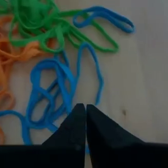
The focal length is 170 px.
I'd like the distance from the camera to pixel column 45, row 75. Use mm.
165 mm
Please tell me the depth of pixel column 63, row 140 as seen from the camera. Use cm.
6.1 cm
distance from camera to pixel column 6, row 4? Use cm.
18.1 cm
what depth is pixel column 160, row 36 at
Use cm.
19.8 cm
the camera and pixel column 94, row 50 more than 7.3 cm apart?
Yes
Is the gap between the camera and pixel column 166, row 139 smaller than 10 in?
Yes
